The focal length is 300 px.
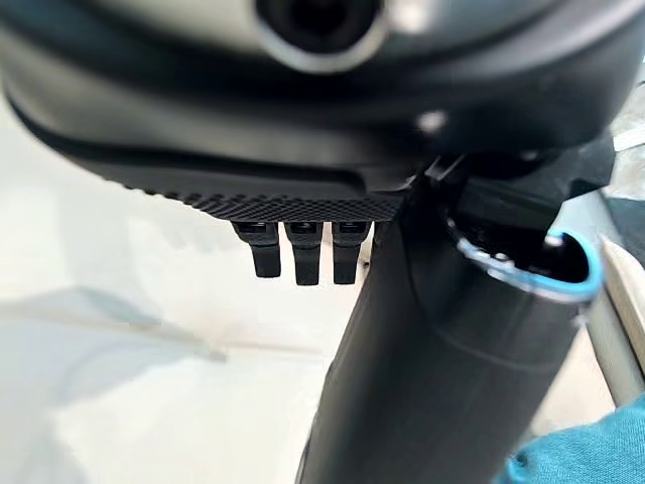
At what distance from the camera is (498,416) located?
80 mm

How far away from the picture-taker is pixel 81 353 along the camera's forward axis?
18.4 centimetres

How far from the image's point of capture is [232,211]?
0.298 feet

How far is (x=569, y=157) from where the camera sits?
6.6 cm

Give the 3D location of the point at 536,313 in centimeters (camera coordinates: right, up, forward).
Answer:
(4.4, -1.3, 6.7)

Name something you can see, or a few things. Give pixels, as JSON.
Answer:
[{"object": "blue cushion", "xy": [590, 460]}]

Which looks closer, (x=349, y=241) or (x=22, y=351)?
(x=349, y=241)

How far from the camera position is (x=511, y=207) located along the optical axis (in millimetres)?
69

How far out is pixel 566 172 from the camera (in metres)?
0.066

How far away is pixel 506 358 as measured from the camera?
72mm

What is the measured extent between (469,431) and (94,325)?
217 mm

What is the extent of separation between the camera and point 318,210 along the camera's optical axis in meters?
0.088

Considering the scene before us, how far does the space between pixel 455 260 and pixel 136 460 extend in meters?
0.233

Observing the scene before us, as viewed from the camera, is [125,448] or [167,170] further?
[125,448]

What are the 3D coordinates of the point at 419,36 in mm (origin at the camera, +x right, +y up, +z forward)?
(13, 33, 47)

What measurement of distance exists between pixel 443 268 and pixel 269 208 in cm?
4.9

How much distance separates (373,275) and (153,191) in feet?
0.209
